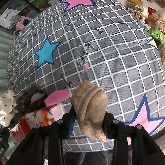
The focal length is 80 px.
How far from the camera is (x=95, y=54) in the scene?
212 millimetres

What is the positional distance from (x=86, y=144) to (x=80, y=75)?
0.232 m

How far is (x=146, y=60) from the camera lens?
0.168 metres

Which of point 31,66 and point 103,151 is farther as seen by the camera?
point 31,66

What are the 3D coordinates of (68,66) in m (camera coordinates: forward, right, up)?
(0.234, -0.044, 0.049)

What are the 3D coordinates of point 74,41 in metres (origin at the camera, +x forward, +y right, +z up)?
(0.230, -0.028, 0.134)

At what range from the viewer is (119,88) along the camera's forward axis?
0.195 metres

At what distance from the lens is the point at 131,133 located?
0.056m

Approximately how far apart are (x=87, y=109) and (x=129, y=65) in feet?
0.590

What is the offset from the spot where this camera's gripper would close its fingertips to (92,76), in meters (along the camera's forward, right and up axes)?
(0.088, 0.016, 0.058)

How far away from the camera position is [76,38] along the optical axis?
228mm

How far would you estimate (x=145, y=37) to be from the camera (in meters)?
0.162

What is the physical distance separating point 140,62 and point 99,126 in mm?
205

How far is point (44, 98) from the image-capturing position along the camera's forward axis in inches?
9.08

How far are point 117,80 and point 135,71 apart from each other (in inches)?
2.52

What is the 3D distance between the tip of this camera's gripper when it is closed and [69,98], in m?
0.118

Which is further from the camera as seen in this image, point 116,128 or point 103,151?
point 103,151

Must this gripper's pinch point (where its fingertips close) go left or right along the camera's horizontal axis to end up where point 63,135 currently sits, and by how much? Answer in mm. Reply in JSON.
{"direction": "left", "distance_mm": 31}

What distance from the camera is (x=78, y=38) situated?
226mm

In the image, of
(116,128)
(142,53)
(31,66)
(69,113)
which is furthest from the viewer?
(31,66)

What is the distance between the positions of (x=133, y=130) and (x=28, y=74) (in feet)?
1.258

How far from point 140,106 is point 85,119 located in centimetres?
18.9

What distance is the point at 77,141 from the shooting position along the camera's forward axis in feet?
0.707

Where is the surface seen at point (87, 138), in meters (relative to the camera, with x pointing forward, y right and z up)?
(0.208, 0.014, -0.182)

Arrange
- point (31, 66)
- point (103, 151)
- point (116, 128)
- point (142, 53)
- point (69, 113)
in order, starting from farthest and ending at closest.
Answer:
point (31, 66)
point (103, 151)
point (142, 53)
point (69, 113)
point (116, 128)

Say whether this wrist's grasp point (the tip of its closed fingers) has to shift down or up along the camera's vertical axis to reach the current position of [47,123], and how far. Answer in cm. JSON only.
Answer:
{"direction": "down", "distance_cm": 6.8}

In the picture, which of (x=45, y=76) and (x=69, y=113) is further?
(x=45, y=76)
